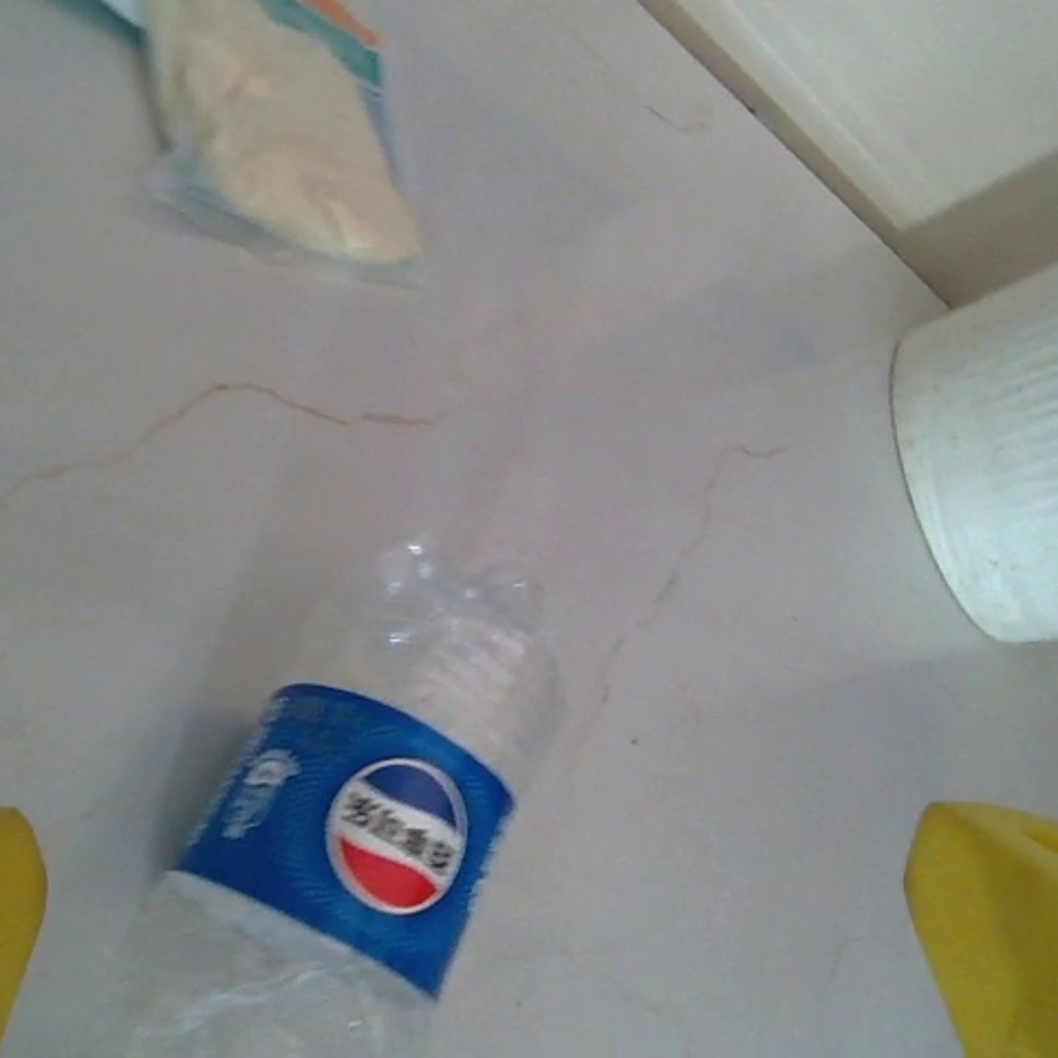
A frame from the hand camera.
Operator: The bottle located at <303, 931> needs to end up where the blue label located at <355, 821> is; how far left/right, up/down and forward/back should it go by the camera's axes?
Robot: 0.3 inches right, 0.6 inches up, 0.4 inches forward
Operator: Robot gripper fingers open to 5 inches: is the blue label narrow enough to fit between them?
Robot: yes
